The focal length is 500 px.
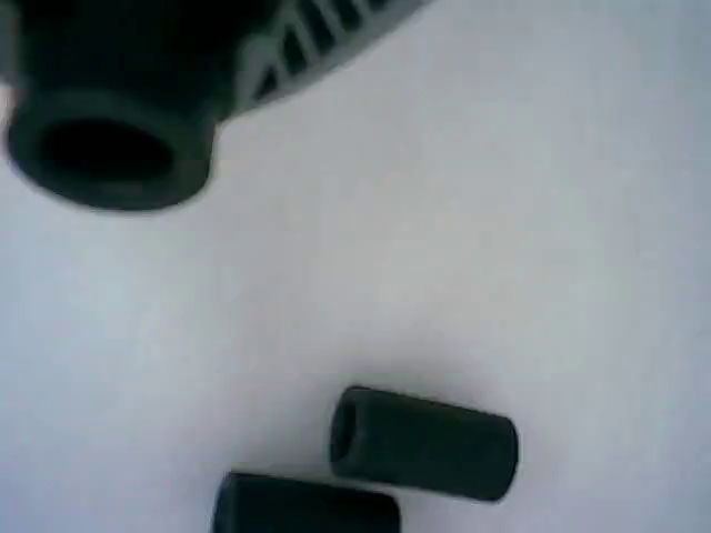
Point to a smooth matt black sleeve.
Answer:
(109, 150)

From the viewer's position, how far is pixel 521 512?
0.184 metres
